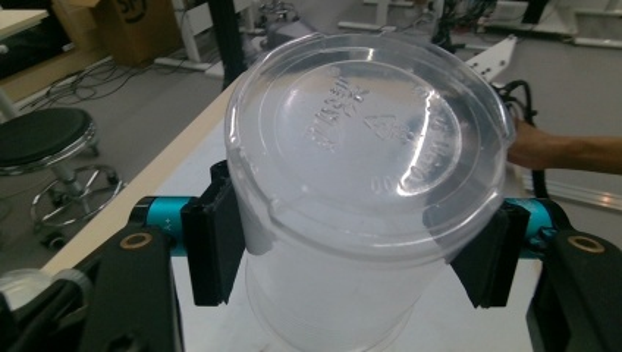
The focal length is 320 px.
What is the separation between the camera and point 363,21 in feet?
9.54

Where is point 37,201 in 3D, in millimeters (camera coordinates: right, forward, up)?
(-1026, 1183, -96)

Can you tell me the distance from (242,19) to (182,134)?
252.2 centimetres

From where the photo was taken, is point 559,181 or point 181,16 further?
point 181,16

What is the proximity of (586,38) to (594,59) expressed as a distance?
0.15 m

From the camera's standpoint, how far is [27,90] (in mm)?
2041

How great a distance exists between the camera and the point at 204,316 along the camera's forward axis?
0.33 meters

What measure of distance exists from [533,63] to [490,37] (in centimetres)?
49.3

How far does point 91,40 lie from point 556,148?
2.88m

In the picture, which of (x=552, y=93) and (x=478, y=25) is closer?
(x=552, y=93)

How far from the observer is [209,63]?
227.9 centimetres

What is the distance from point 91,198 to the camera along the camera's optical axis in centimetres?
123.1

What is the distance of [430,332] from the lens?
31.1cm

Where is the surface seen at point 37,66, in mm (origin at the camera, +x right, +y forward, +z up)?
(-1799, 2076, 719)

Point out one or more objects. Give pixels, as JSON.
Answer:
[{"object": "cup", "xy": [367, 132]}]

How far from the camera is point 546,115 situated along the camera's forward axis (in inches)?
64.83

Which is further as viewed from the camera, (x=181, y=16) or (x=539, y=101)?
(x=181, y=16)

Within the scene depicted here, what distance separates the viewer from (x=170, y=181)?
1.603ft
